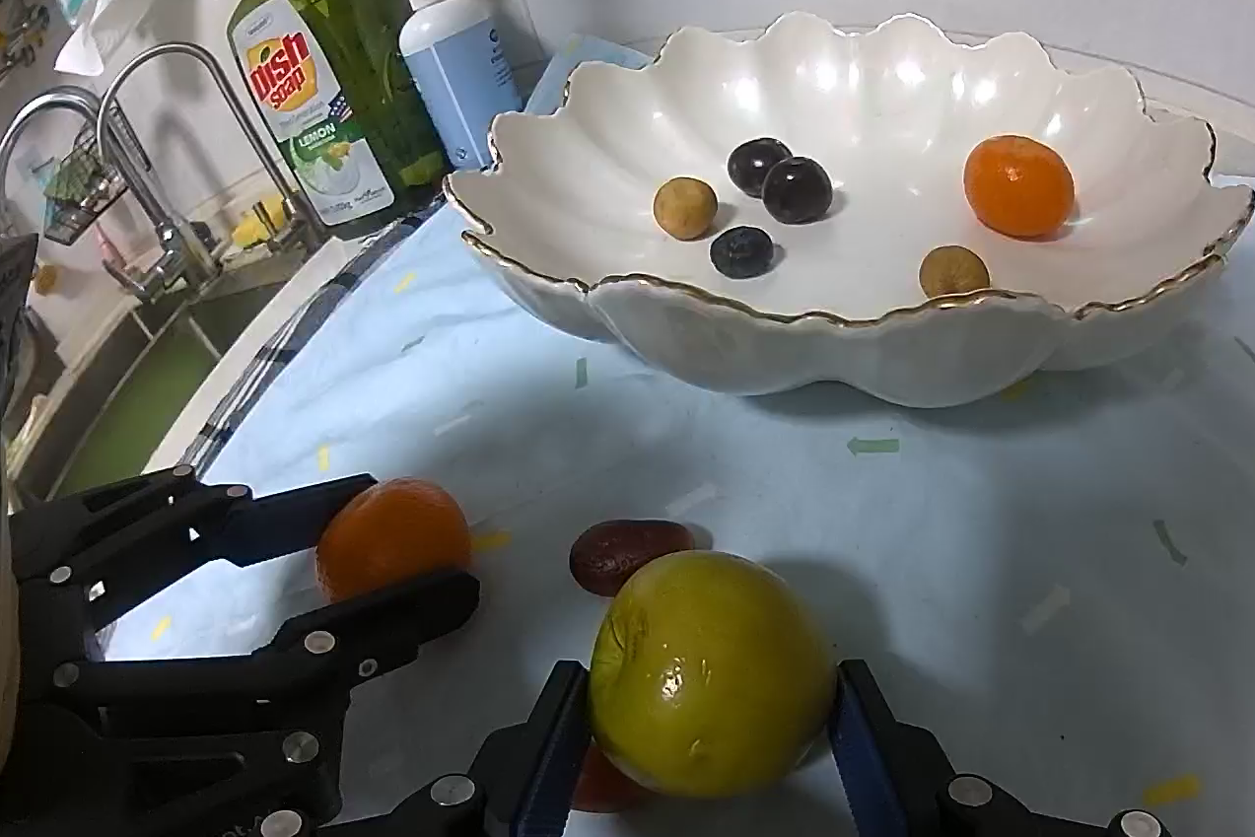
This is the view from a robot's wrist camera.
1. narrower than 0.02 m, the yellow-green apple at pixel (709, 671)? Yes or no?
no
